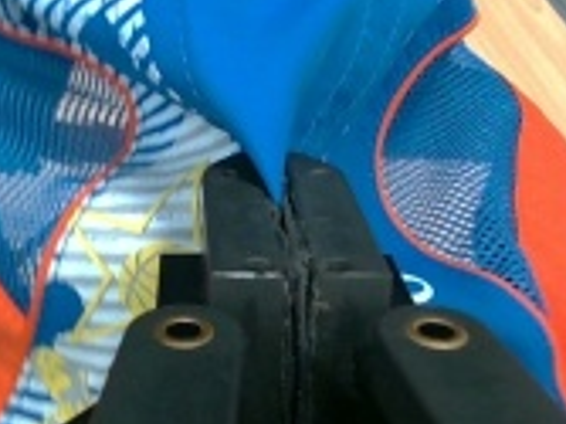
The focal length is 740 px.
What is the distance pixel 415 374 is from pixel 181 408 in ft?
0.07

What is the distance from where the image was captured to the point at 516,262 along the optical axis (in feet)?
0.43

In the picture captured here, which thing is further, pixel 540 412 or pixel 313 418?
pixel 313 418

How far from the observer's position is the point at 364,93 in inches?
5.14

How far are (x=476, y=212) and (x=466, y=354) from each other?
6.8cm

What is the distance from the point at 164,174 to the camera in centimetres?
12.1

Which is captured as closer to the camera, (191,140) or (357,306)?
(357,306)

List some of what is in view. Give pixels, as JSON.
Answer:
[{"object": "cap", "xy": [286, 49]}]

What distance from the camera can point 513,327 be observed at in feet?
0.40

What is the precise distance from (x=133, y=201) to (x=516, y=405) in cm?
7.7

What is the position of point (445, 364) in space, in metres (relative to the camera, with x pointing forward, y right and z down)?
(0.068, 0.014, 0.013)

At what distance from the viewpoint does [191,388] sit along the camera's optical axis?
6.3cm

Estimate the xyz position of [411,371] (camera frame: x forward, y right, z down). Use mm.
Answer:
(67, 11, 14)

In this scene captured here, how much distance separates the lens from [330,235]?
8.7 cm

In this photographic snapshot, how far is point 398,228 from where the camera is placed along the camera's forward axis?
0.425ft

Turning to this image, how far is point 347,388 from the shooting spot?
0.271ft

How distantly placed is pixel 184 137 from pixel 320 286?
4.8cm

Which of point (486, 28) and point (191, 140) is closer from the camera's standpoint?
point (191, 140)
